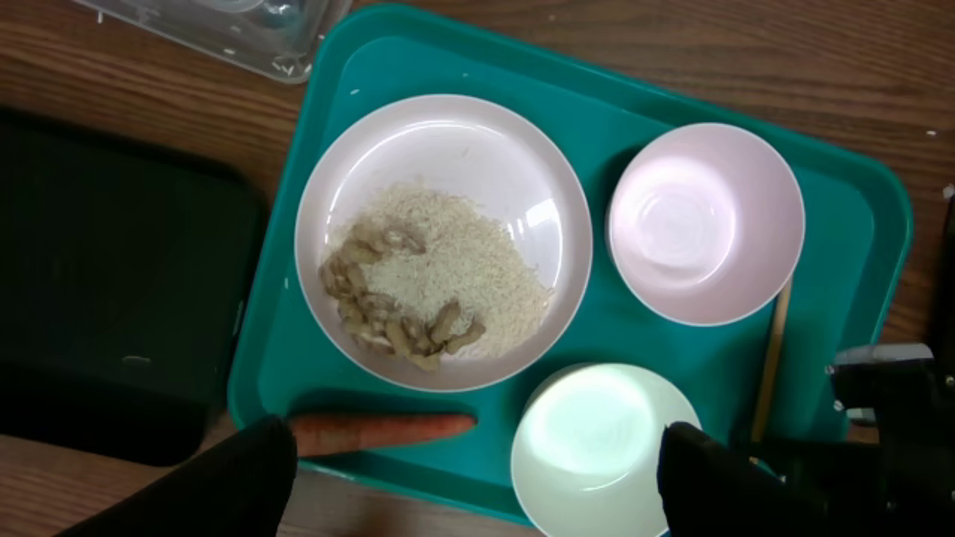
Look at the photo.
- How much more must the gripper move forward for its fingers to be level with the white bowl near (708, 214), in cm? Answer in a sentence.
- Measured along the approach axis, the fingertips are short of the white bowl near (708, 214) by 23.9 centimetres.
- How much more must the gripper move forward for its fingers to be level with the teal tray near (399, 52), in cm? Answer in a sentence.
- Measured along the approach axis, the fingertips are short of the teal tray near (399, 52) by 27.1 centimetres.
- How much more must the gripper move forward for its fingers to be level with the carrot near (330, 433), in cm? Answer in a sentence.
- Measured along the approach axis, the fingertips are short of the carrot near (330, 433) by 15.4 centimetres.
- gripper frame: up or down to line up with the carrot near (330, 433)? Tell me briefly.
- Go down.
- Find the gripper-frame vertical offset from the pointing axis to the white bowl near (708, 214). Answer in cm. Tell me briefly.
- The gripper should go 3.7 centimetres down.
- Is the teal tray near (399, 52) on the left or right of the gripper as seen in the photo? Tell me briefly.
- The teal tray near (399, 52) lies to the gripper's left.
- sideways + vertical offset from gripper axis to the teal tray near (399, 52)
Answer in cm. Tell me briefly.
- The gripper should go 5.1 centimetres left and 6.1 centimetres up.
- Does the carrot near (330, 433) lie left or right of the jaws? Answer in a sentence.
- Aligning the TCP with the carrot near (330, 433) requires a shift to the left.
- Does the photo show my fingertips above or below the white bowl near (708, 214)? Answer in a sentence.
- The fingertips appear below the white bowl near (708, 214) in the photo.
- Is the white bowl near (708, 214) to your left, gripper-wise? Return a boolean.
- False
